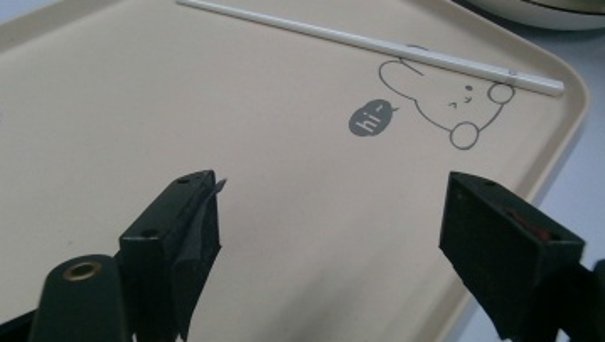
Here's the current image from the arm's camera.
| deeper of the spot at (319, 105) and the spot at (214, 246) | spot at (319, 105) |
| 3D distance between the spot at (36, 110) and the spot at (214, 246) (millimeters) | 152 |
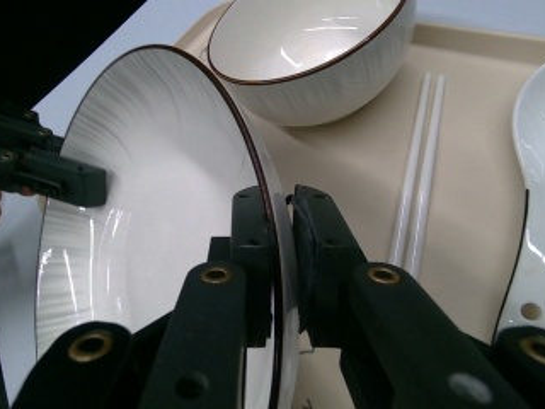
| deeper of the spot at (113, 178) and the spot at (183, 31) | spot at (183, 31) |
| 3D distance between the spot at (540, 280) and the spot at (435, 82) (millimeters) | 127 |
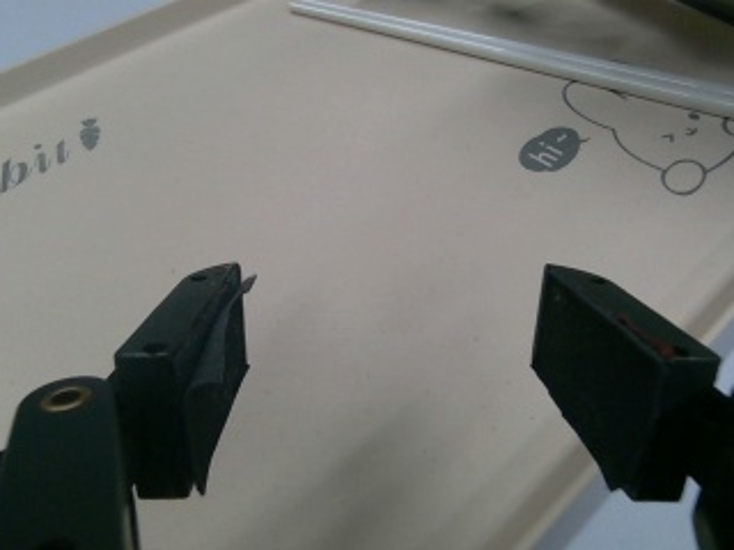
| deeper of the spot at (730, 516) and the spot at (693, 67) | spot at (693, 67) |
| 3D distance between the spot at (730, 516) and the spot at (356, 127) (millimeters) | 183 |
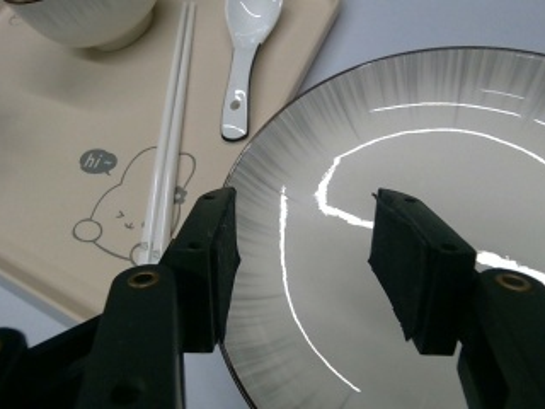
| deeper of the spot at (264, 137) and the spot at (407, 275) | spot at (264, 137) |
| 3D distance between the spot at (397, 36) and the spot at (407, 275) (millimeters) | 190 |
